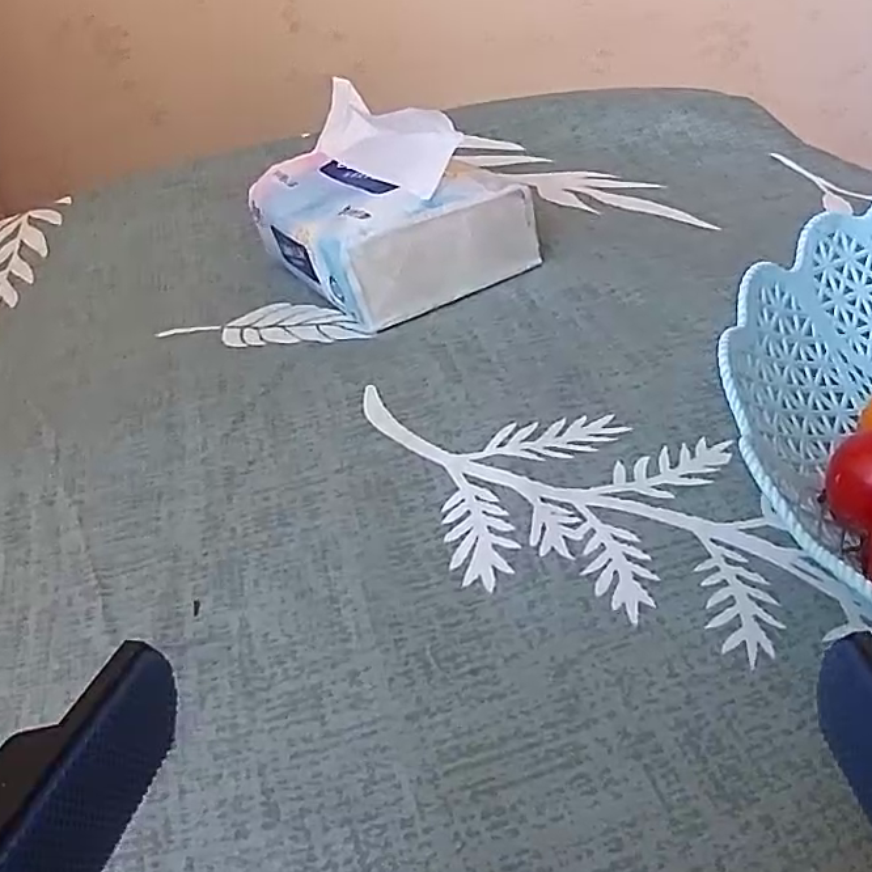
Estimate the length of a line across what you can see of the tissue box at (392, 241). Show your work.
Real size ≈ 6.1 cm
Edges: (384, 328), (398, 187)
Size in the image = √((398 - 384)² + (328 - 187)²) = 142 px
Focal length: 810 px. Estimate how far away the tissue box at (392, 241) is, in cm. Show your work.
Distance from the camera = focal length · real size / size in the image = 810 · 6.1 / 142 = 34.8 cm
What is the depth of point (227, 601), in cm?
22.2
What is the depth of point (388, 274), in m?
0.327
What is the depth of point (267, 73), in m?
1.040
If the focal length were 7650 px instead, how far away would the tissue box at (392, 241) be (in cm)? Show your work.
Distance from the camera = focal length · real size / size in the image = 7650 · 6.1 / 142 = 328.6 cm
